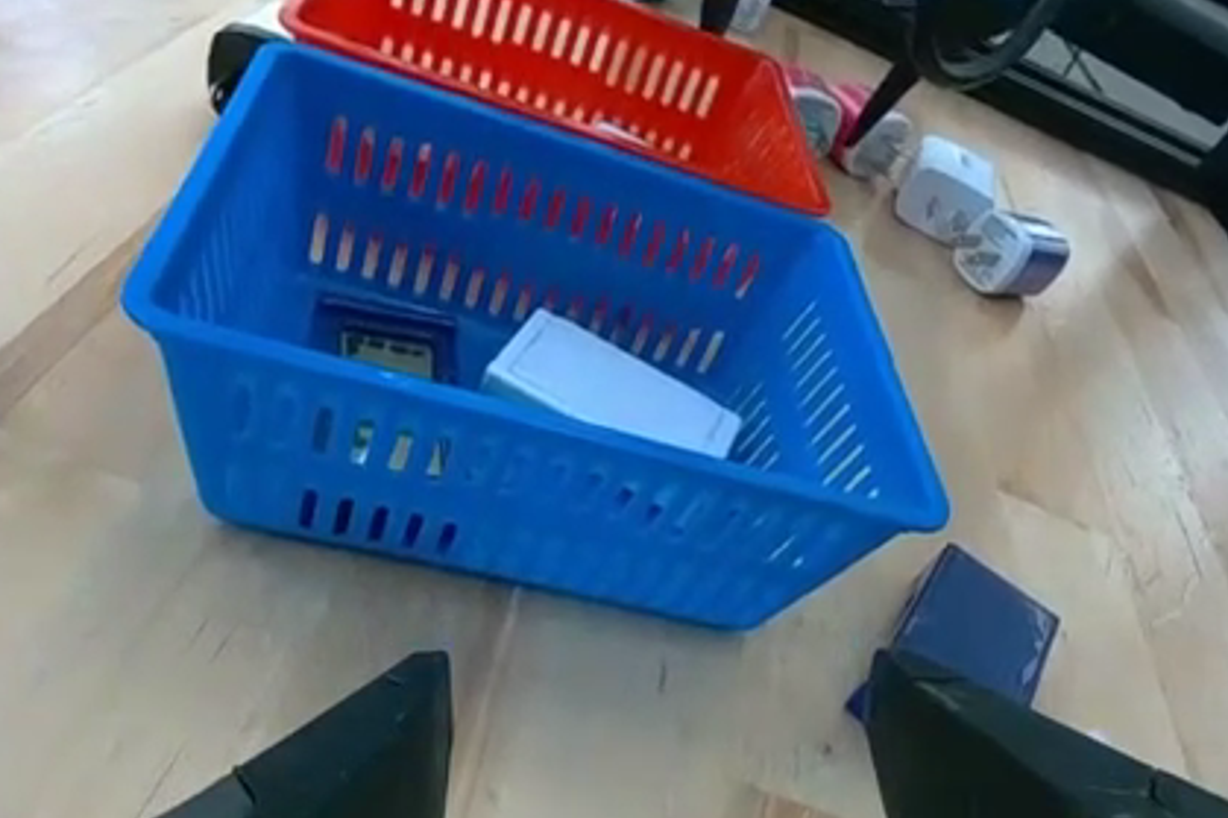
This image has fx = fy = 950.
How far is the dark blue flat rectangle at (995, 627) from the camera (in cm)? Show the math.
True span ≈ 3.8 cm
Edge pixels: (913, 592), (1051, 651)
Span in the image = √((1051 - 913)² + (651 - 592)²) = 150 px
Distance = focal length · true span / span in the image = 950 · 3.8 / 150 = 24.1 cm
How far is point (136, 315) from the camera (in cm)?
14.2
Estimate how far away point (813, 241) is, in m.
0.25
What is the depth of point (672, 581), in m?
0.20
